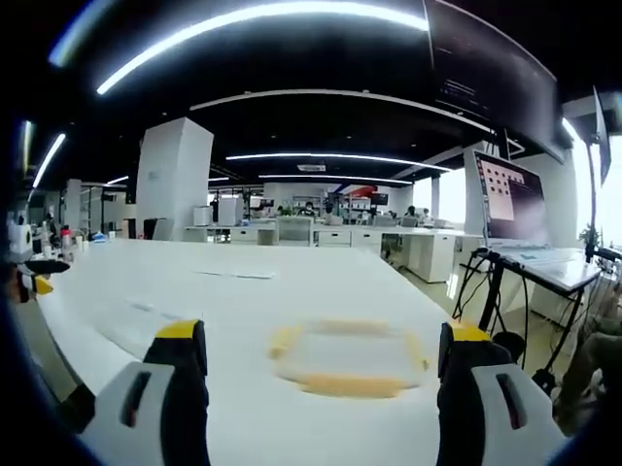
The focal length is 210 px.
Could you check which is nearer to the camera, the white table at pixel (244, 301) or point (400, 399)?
Point (400, 399).
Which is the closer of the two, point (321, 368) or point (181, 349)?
Point (181, 349).
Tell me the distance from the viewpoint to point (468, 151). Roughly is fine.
~3317 mm.
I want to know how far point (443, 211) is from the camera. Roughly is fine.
~5274 mm.
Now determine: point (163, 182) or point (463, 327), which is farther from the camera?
Point (163, 182).
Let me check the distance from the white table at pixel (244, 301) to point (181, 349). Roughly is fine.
~409 mm.
